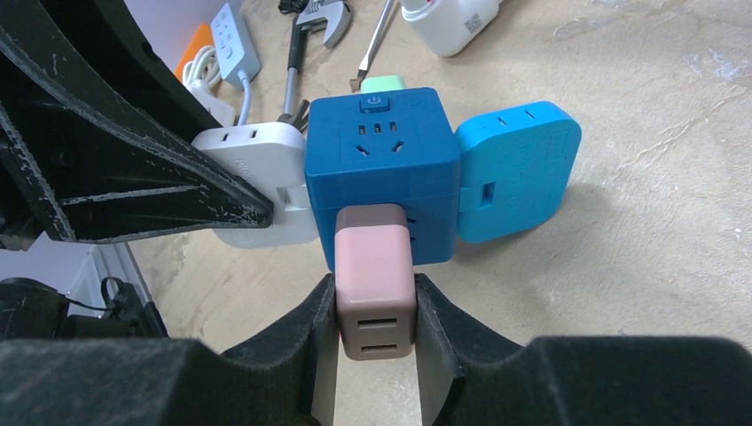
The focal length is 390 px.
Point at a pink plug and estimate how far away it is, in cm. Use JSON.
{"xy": [374, 281], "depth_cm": 12.1}
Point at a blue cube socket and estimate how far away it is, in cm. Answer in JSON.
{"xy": [382, 150], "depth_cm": 14.3}
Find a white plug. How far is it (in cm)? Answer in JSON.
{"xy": [257, 150], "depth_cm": 16.2}
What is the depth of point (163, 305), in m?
0.42
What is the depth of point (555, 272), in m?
0.19
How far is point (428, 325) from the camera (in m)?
0.10
